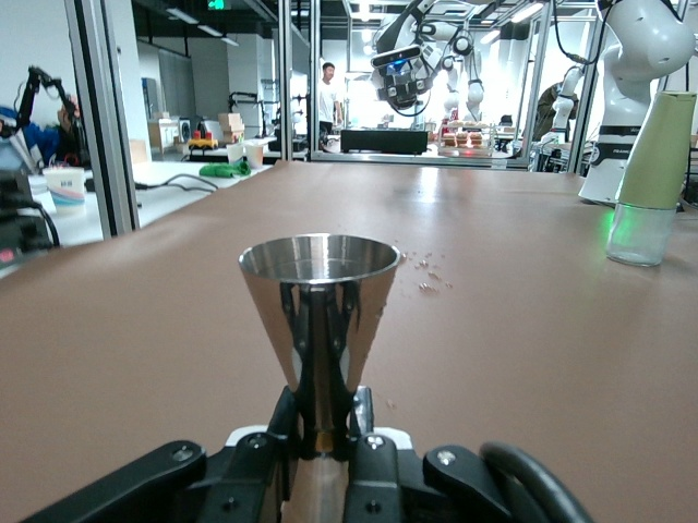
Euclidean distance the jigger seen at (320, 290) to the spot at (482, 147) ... 263.5 centimeters
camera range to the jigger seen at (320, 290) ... 10.4 centimeters
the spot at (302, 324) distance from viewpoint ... 10.9 centimeters
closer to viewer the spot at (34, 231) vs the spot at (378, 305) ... The spot at (378, 305)
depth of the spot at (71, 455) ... 24.4 centimeters
